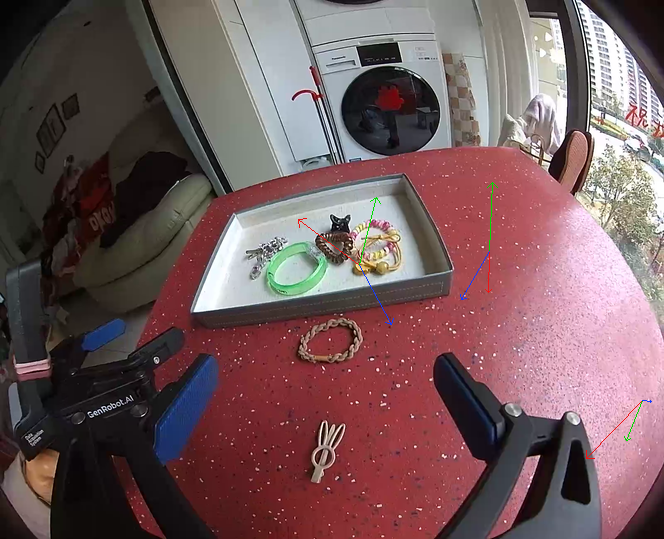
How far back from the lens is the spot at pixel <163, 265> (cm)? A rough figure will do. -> 97 cm
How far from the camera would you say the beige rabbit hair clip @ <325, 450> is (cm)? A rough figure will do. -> 17 cm
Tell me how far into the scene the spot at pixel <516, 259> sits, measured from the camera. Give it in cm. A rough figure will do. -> 24 cm
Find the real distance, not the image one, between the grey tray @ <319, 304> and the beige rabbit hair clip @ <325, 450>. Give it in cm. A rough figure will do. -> 14 cm
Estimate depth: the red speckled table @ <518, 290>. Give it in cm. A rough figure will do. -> 22 cm
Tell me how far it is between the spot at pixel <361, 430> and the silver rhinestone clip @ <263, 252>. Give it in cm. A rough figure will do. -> 26 cm
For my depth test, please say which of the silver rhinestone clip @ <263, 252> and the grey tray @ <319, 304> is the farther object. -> the silver rhinestone clip
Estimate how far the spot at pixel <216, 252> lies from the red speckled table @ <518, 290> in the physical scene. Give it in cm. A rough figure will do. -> 39 cm
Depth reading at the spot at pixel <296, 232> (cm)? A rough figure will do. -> 37 cm
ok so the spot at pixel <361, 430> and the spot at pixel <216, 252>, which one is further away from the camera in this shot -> the spot at pixel <216, 252>
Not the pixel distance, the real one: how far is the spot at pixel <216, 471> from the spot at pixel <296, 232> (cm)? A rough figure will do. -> 33 cm
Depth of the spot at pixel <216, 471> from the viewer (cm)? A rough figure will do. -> 18 cm
